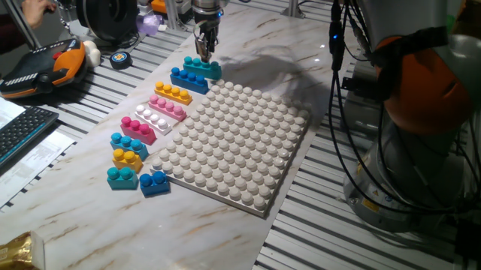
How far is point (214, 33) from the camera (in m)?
1.038
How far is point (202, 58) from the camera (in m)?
1.053
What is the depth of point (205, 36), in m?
0.988
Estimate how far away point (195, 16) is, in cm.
96.2
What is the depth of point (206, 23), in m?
0.959
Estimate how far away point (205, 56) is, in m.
1.046
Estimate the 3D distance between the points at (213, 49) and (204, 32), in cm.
12.1
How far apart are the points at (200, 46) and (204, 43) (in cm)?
1.9
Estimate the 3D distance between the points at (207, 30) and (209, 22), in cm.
3.1
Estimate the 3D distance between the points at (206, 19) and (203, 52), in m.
0.101
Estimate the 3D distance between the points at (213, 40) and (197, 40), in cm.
11.1
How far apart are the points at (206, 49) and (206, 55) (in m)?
0.027
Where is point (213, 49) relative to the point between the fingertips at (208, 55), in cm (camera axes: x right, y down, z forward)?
1.6, -2.2, 1.1
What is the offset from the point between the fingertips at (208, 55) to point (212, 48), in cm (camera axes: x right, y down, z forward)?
1.1, -2.6, 0.9
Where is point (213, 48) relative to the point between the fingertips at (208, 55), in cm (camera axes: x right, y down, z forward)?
1.4, -2.6, 0.8
